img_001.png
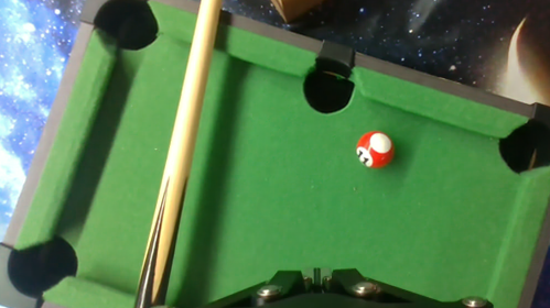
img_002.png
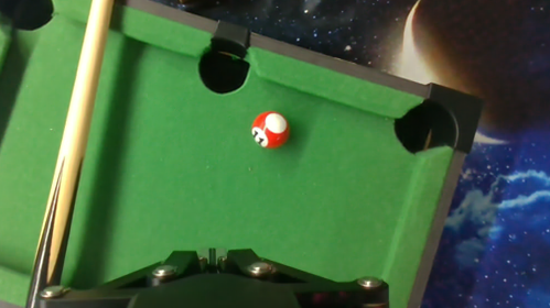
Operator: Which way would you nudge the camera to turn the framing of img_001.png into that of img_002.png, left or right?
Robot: right
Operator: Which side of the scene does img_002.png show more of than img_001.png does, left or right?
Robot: right
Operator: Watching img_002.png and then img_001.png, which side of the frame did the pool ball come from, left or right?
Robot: left
